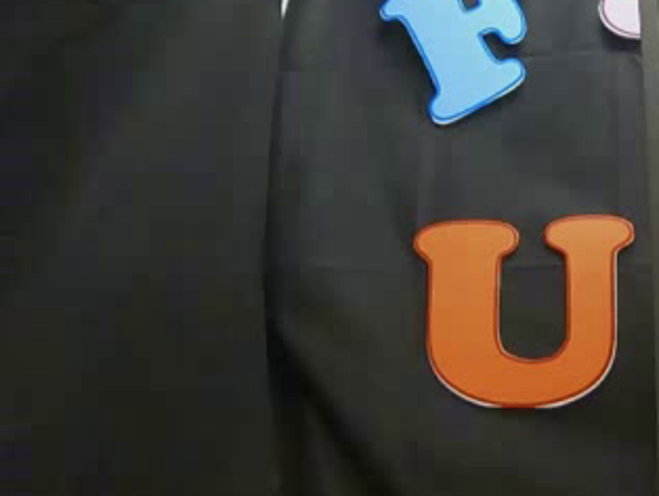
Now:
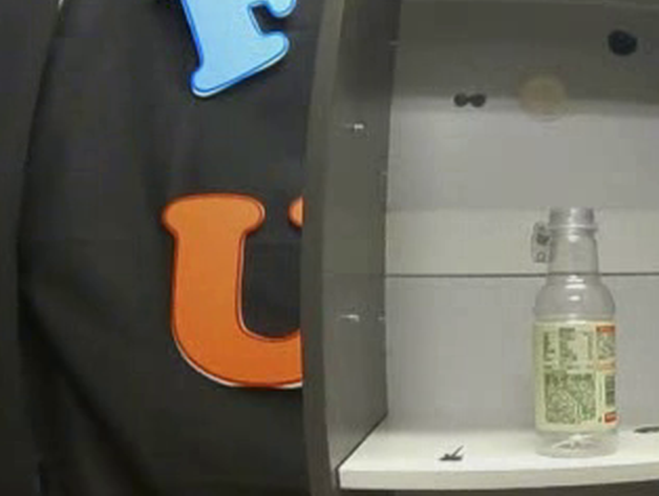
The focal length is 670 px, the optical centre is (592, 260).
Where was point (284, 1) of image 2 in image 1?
[514, 27]
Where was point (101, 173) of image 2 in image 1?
[345, 202]
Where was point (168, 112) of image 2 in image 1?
[410, 140]
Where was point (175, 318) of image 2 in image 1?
[430, 342]
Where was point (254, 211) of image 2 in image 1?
[509, 235]
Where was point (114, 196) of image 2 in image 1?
[360, 224]
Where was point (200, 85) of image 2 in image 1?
[439, 113]
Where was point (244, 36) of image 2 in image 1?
[478, 64]
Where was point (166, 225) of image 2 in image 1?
[418, 252]
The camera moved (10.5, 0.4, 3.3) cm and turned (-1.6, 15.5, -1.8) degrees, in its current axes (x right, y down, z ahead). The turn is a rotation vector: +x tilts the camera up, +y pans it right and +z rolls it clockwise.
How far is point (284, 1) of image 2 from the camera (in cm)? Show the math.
Same point in image 1: (514, 27)
Lens distortion: too large to triangulate
Estimated depth: about 87.6 cm
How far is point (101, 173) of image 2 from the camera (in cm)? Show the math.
Same point in image 1: (345, 202)
Lens distortion: too large to triangulate
Estimated depth: about 76.7 cm
